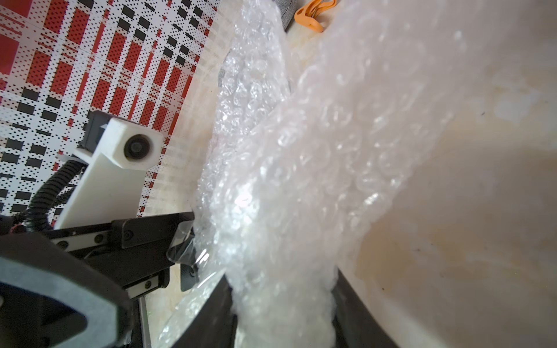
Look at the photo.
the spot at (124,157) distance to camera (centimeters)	14.5
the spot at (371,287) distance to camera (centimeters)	12.3
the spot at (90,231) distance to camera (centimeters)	14.0
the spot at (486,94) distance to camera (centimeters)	10.5
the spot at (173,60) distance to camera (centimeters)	57.0
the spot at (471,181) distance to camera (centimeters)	10.1
